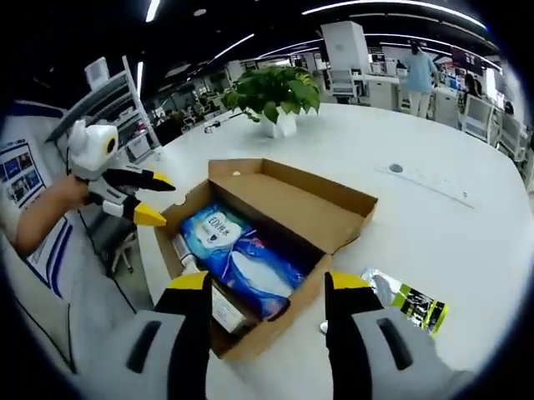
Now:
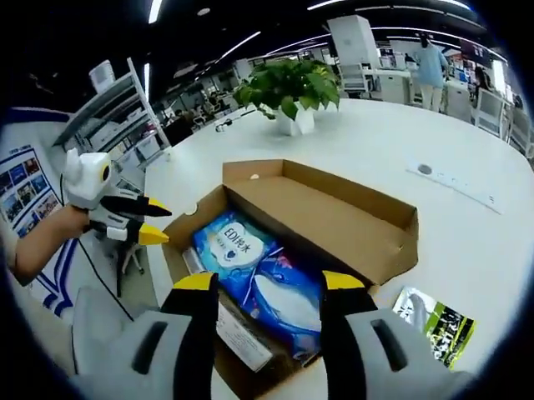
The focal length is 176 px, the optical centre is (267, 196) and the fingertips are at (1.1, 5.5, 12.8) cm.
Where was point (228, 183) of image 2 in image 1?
[213, 178]
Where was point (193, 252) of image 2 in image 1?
[181, 238]
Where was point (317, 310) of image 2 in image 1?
[282, 279]
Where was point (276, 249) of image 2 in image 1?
[250, 231]
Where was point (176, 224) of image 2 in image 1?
[167, 212]
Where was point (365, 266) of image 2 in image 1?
[324, 243]
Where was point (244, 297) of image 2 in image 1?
[223, 271]
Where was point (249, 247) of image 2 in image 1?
[228, 231]
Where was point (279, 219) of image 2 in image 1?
[256, 208]
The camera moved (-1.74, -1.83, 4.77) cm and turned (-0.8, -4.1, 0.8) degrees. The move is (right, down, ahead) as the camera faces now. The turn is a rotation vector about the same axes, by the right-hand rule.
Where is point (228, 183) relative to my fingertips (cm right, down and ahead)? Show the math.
Same point in image 1: (213, 178)
Lens distortion: small
Corrected for the turn = (213, 178) rotated by (0.8, 4.1, -0.8) degrees = (226, 177)
Shift in y = 177 - 183 = -6 px, too small to triangulate
Depth by eye: about 32.3 cm
Right of the camera: about -7.4 cm
Down from the camera: about -2.5 cm
Offset = (right, down, depth) - fingertips = (-7.4, -2.5, 32.3) - (1.1, 5.5, 12.8) = (-8.5, -8.0, 19.5) cm
Would the fingertips close on that exact spot? no
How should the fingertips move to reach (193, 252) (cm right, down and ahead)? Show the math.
Same point in image 1: (181, 238)
Lens distortion: large, but it has little effect on this depth
Corrected for the turn = (181, 238) rotated by (0.8, 4.1, -0.8) degrees = (197, 235)
Shift in y = 235 - 252 = -17 px
Pixels from centre = 235 - 196 = 39 px
Depth = (focal length * move down - pixels from centre * move ahead) / shift = (176 * (-1.83) - 39 * 4.77) / (-17) = (-322.08 - 186.03) / (-17) = -508.11 / (-17) = 29.9 cm
Right of the camera: about -14.0 cm
Down from the camera: about 10.4 cm
Offset = (right, down, depth) - fingertips = (-14.0, 10.4, 29.9) - (1.1, 5.5, 12.8) = (-15.1, 4.9, 17.1) cm
Would the fingertips close on that exact spot? no
